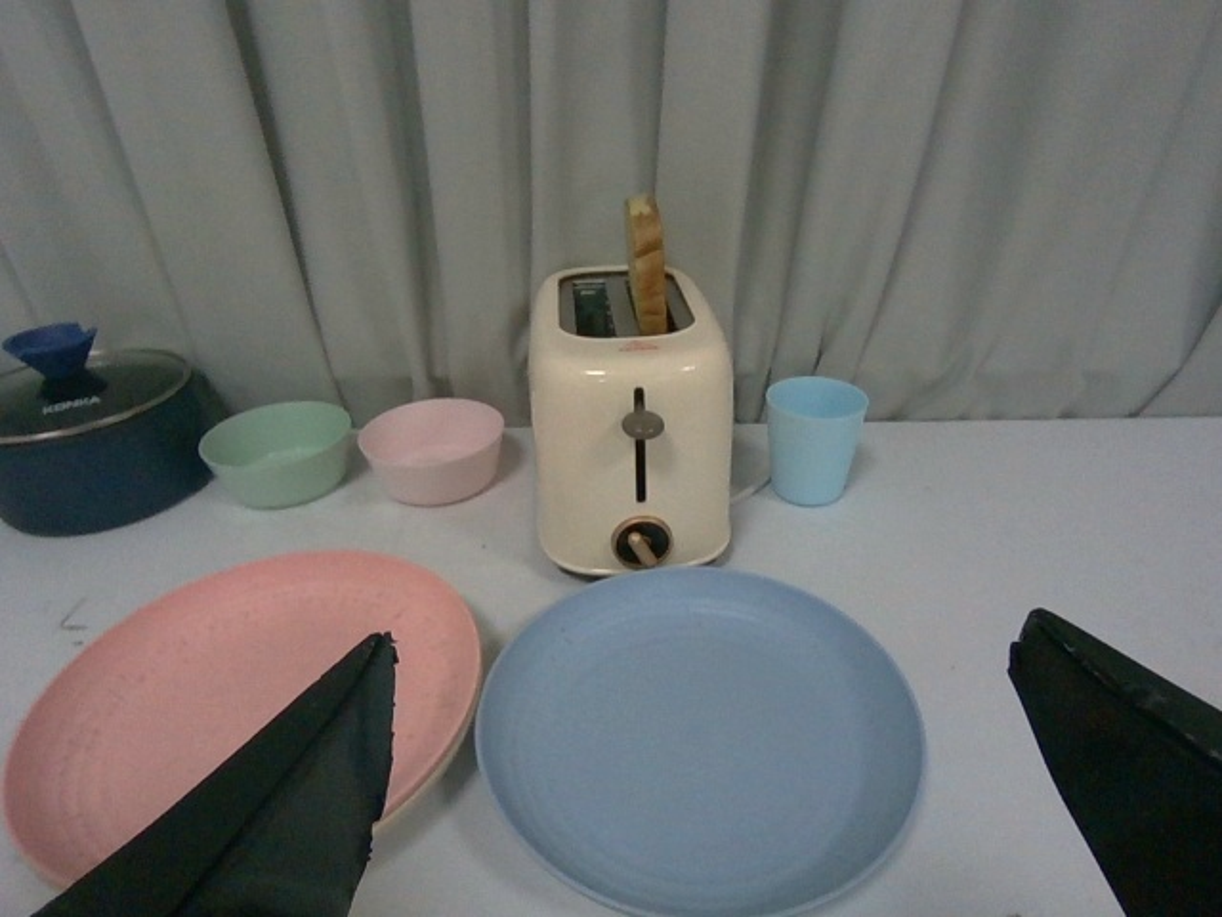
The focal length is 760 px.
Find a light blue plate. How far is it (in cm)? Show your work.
Position in the image: (701, 744)
Opposite edges: (476, 742), (923, 742)
Size in pixels = 923 - 476 = 447 px
Actual size ≈ 21.8 cm
Distance from the camera = focal length · actual size / size in pixels = 760 · 21.8 / 447 = 37.1 cm
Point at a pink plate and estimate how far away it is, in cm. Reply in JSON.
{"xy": [188, 677], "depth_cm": 44.3}
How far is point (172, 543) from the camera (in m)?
0.587
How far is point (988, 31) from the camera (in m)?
0.527
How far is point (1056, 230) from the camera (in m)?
0.603
